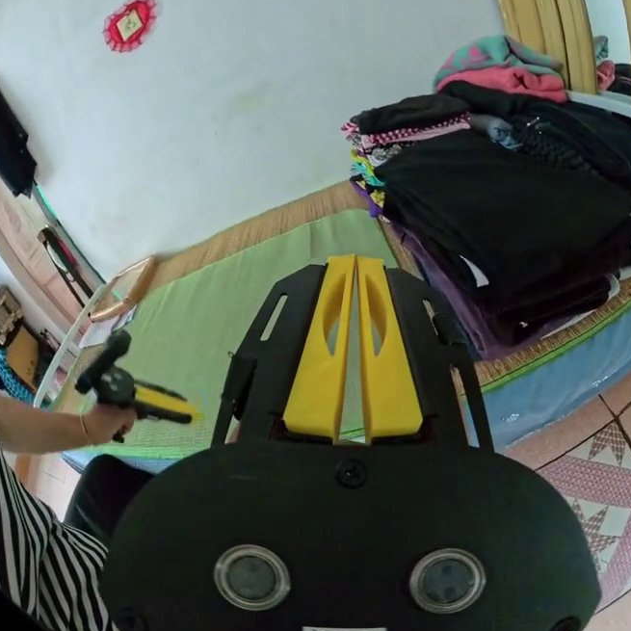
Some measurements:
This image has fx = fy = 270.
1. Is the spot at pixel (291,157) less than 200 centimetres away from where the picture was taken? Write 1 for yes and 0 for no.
1
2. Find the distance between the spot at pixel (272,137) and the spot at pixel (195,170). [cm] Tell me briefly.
Roughly 40.0 centimetres in a straight line.
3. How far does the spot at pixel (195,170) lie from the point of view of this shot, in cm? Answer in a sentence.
I'd estimate 108.0 centimetres.
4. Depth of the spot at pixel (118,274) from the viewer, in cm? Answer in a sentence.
It's 148.9 centimetres away.
